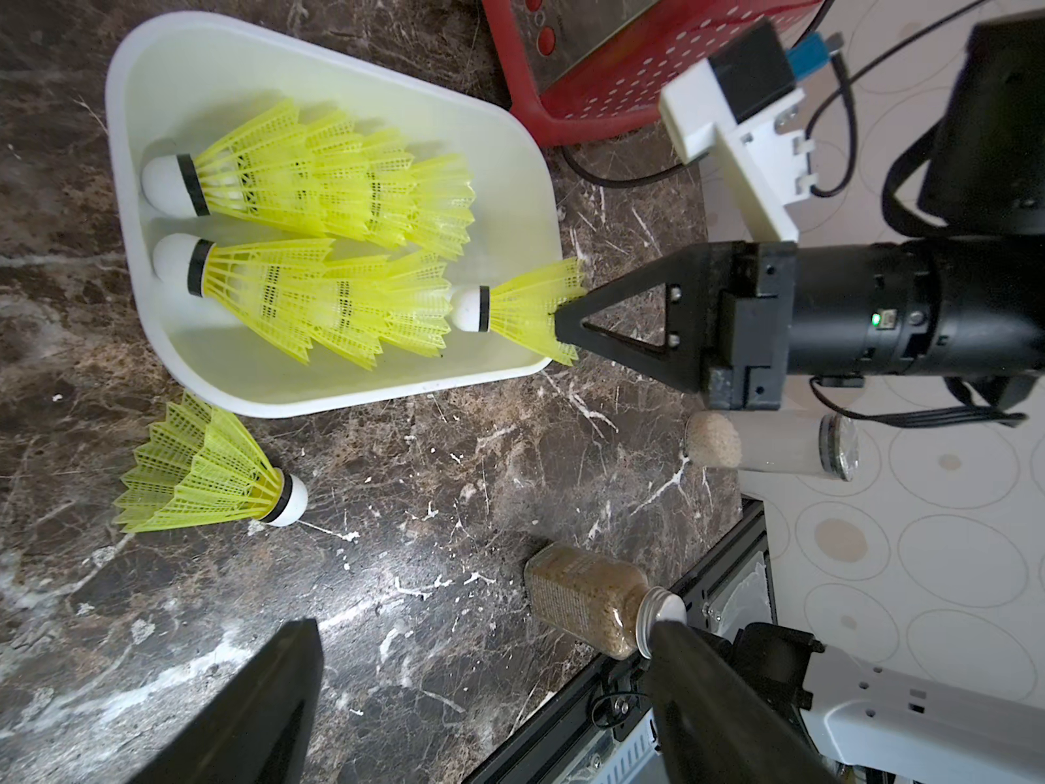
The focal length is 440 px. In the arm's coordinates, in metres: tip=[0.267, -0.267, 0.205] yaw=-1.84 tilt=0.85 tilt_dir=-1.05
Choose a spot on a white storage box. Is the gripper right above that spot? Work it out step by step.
White storage box: pixel (198, 69)
Spot straight below the gripper: (277, 521)
Gap right in the image ≈ -0.046 m
Gap up in the image ≈ 0.197 m
Image right, in the arm's axes = (cos(yaw), sin(yaw)) = (cos(-1.84), sin(-1.84)) = (-0.266, -0.964)
Image up, in the arm's axes = (-sin(yaw), cos(yaw)) = (0.964, -0.266)
Move = gap right · image right + gap up · image up = -0.046 · (-0.266, -0.964) + 0.197 · (0.964, -0.266) = (0.202, -0.008) m
New position = tip + move = (0.267, -0.267) + (0.202, -0.008) = (0.469, -0.275) m
Length of the move = √(0.202² + (-0.008)²) = 0.202 m
Lined up (within 0.02 m)? 0.202 ≥ 0.02, so no
